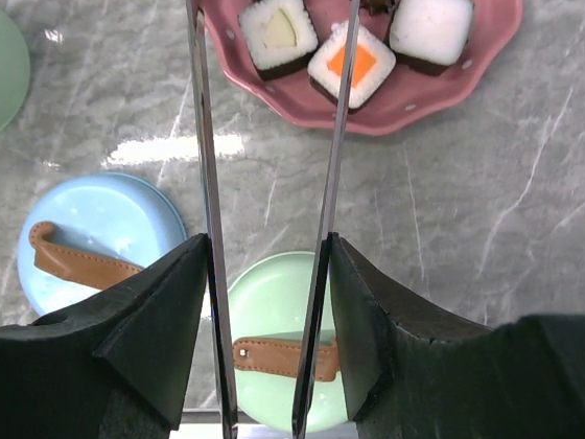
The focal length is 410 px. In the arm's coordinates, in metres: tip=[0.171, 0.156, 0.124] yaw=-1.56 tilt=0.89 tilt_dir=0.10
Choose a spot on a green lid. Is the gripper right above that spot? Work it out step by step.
Green lid: pixel (285, 334)
Spot straight below the gripper: (295, 226)
Gap right in the image ≈ -0.004 m
Gap up in the image ≈ -0.063 m
Image right, in the arm's axes = (cos(yaw), sin(yaw)) = (cos(-1.56), sin(-1.56)) = (0.011, -1.000)
Image up, in the arm's axes = (-sin(yaw), cos(yaw)) = (1.000, 0.011)
Move = gap right × image right + gap up × image up = -0.004 × (0.011, -1.000) + (-0.063) × (1.000, 0.011) = (-0.063, 0.003) m
New position = tip + move = (0.171, 0.156) + (-0.063, 0.003) = (0.108, 0.159) m
Length of the move = √((-0.063)² + 0.003²) = 0.063 m
Lined up (within 0.02 m)? 0.063 ≥ 0.02, so no
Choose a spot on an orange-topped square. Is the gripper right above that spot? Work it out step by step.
Orange-topped square: pixel (363, 65)
Spot straight below the gripper: (295, 226)
Gap right in the image ≈ 0.041 m
Gap up in the image ≈ 0.095 m
Image right, in the arm's axes = (cos(yaw), sin(yaw)) = (cos(-1.56), sin(-1.56)) = (0.011, -1.000)
Image up, in the arm's axes = (-sin(yaw), cos(yaw)) = (1.000, 0.011)
Move = gap right × image right + gap up × image up = 0.041 × (0.011, -1.000) + 0.095 × (1.000, 0.011) = (0.095, -0.040) m
New position = tip + move = (0.171, 0.156) + (0.095, -0.040) = (0.266, 0.116) m
Length of the move = √(0.095² + (-0.040)²) = 0.103 m
Lined up (within 0.02 m)? 0.103 ≥ 0.02, so no
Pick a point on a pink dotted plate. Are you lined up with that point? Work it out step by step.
Pink dotted plate: pixel (484, 63)
Spot straight below the gripper: (295, 226)
Gap right in the image ≈ 0.112 m
Gap up in the image ≈ 0.098 m
Image right, in the arm's axes = (cos(yaw), sin(yaw)) = (cos(-1.56), sin(-1.56)) = (0.011, -1.000)
Image up, in the arm's axes = (-sin(yaw), cos(yaw)) = (1.000, 0.011)
Move = gap right × image right + gap up × image up = 0.112 × (0.011, -1.000) + 0.098 × (1.000, 0.011) = (0.099, -0.111) m
New position = tip + move = (0.171, 0.156) + (0.099, -0.111) = (0.270, 0.045) m
Length of the move = √(0.099² + (-0.111)²) = 0.149 m
Lined up (within 0.02 m)? 0.149 ≥ 0.02, so no
